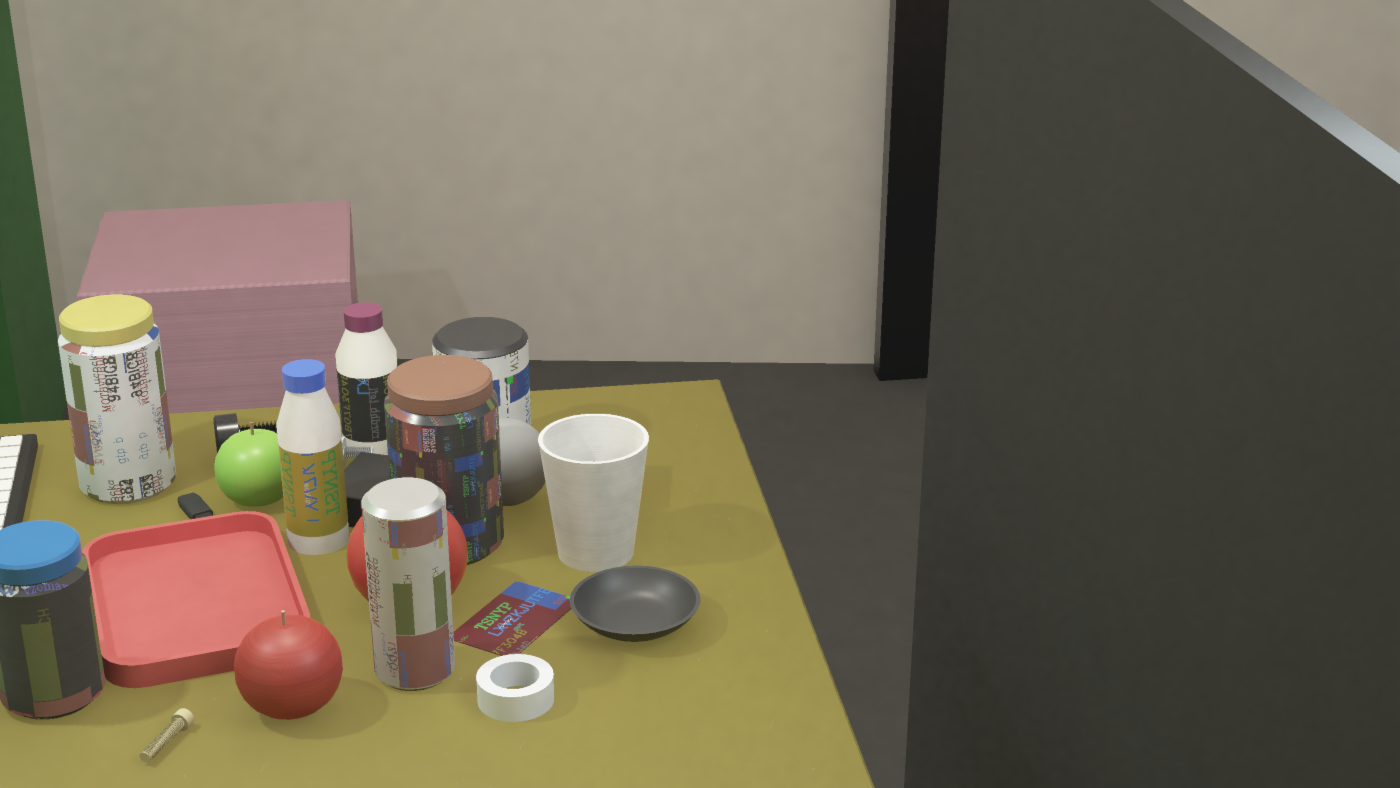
depth separation the jar at (x=47, y=622) to the plug at (x=194, y=506) - 0.9 ft.
lens-to-cup at (x=594, y=489) distance - 4.7 ft.
lens-to-bowl at (x=635, y=602) distance - 4.7 ft.
camera range to the spot at (x=513, y=673) - 4.4 ft.
the spot at (x=1308, y=701) vs the spot at (x=236, y=404) nearer camera - The spot at (x=1308, y=701).
the spot at (x=182, y=327) distance from lens - 9.3 ft.
depth diff the spot at (x=612, y=69) - the spot at (x=358, y=493) - 7.3 ft.
measured distance the plug at (x=194, y=506) to the spot at (x=612, y=69) - 7.6 ft.
